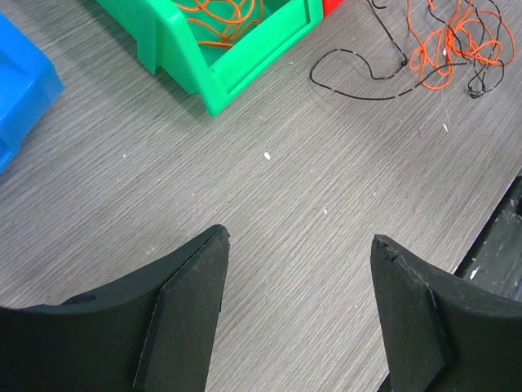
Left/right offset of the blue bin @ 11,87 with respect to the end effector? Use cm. left by 13.2 centimetres
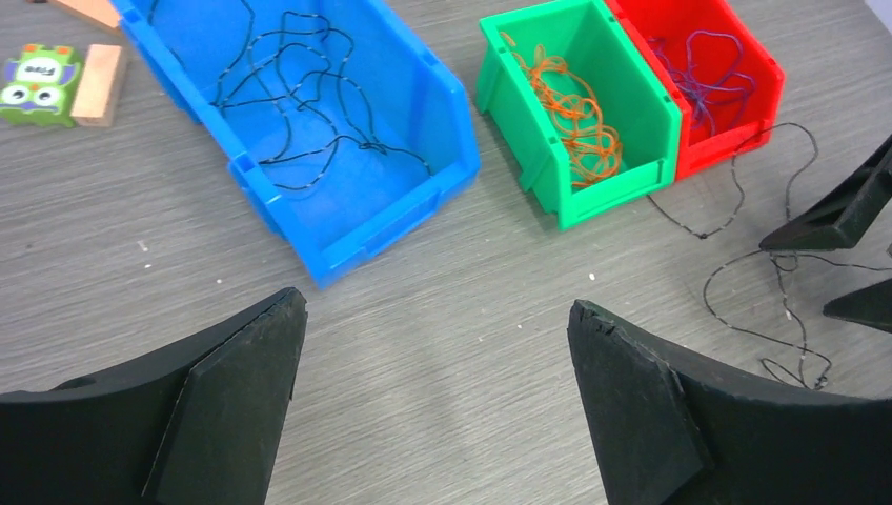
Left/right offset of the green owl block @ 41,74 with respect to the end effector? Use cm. left by 32.9 centimetres
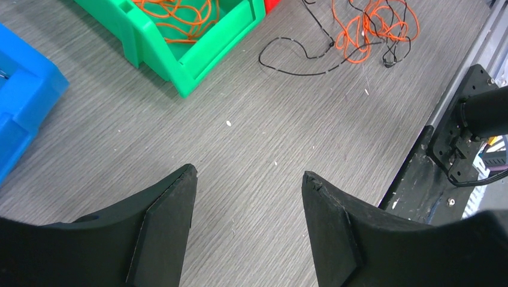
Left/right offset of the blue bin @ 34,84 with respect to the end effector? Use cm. left by 13.0 centimetres
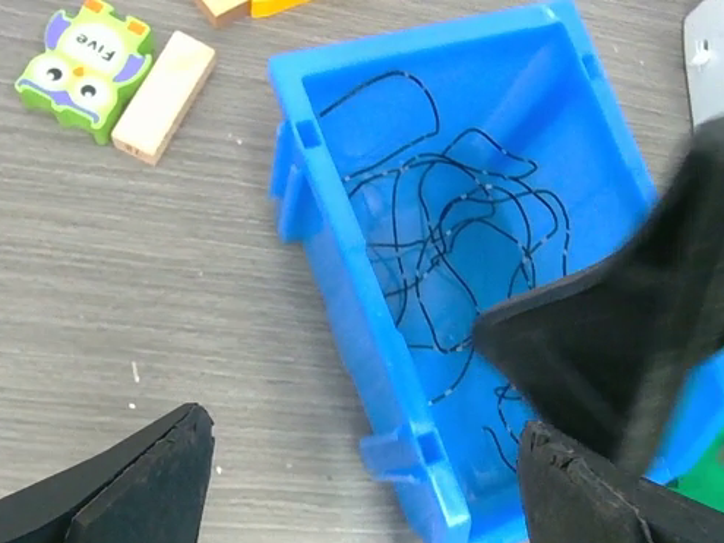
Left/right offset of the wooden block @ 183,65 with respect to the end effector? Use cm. left by 10.3 centimetres
